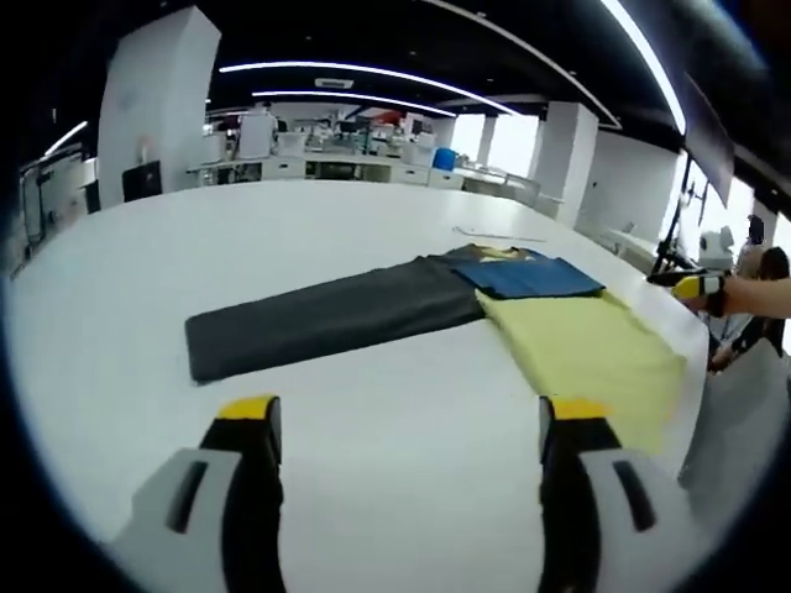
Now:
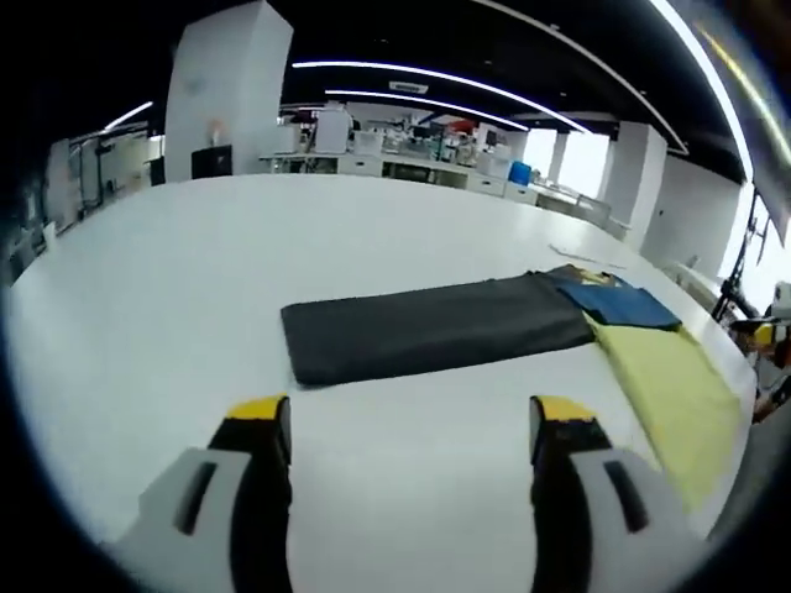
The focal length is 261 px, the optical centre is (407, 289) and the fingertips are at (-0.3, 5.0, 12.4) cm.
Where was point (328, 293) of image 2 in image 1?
[226, 301]
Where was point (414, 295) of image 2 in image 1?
[301, 293]
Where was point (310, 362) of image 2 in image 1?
[206, 363]
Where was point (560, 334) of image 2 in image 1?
[442, 314]
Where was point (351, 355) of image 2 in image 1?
[238, 353]
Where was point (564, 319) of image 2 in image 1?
[446, 299]
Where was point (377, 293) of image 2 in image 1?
[270, 295]
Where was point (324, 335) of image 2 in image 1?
[219, 338]
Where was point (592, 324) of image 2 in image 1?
[482, 300]
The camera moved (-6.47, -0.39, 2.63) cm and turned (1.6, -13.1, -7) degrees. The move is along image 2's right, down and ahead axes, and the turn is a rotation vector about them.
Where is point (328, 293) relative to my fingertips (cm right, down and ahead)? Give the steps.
Match in image 1: (226, 301)
Lens distortion: too large to triangulate
Depth by eye: about 25.2 cm
Right of the camera: about -7.9 cm
Down from the camera: about 0.4 cm
Offset = (right, down, depth) - fingertips = (-7.9, 0.4, 25.2) - (-0.3, 5.0, 12.4) = (-7.6, -4.6, 12.8) cm
Between the fingers? no
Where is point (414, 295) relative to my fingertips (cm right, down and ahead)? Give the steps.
Match in image 1: (301, 293)
Lens distortion: too large to triangulate
Depth by eye: about 26.6 cm
Right of the camera = (x - centre x) * depth / focal length = (414 - 407) * 26.6 / 261 = 0.7 cm
Down from the camera = (y - centre y) * depth / focal length = (295 - 289) * 26.6 / 261 = 0.6 cm
Offset = (right, down, depth) - fingertips = (0.7, 0.6, 26.6) - (-0.3, 5.0, 12.4) = (1.0, -4.4, 14.2) cm
Between the fingers? no
